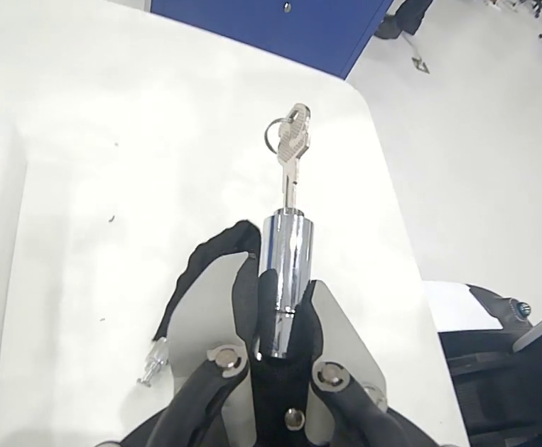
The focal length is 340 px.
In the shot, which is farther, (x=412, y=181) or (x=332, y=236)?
(x=412, y=181)

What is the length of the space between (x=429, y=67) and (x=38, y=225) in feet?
9.439

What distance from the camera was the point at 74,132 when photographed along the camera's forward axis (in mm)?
332

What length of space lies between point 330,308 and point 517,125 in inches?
129.93

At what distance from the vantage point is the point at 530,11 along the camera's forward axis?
5.343 metres

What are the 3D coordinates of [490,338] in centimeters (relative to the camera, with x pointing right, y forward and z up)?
(49.3, 70.5, -25.0)

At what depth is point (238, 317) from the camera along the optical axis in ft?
0.319

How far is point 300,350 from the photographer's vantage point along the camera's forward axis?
10.1 centimetres

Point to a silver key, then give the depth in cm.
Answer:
[293, 142], 14.7 cm

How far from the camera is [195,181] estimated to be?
0.351m

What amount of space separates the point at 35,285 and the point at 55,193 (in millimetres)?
84

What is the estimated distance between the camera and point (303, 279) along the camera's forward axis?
0.116 metres

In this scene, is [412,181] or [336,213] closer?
[336,213]

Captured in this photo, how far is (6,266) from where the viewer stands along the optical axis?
0.237 meters

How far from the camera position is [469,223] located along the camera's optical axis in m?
1.729

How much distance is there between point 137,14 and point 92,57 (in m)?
0.110

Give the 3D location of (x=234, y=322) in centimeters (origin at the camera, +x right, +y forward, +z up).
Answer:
(-1.1, 9.4, -2.8)
